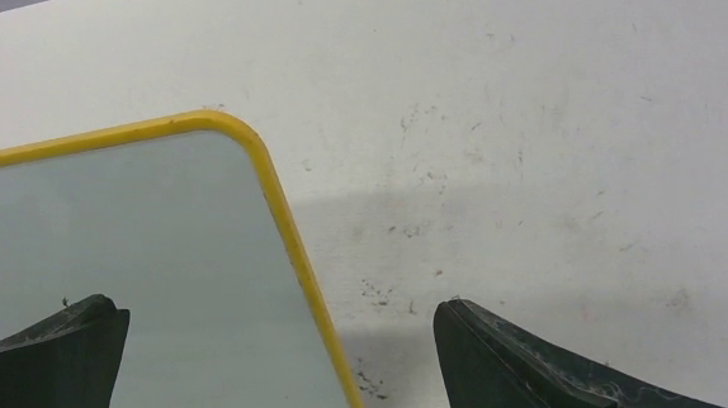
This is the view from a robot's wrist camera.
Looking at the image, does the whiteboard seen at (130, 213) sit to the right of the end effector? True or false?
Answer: false
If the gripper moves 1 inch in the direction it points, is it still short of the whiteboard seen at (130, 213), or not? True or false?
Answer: true
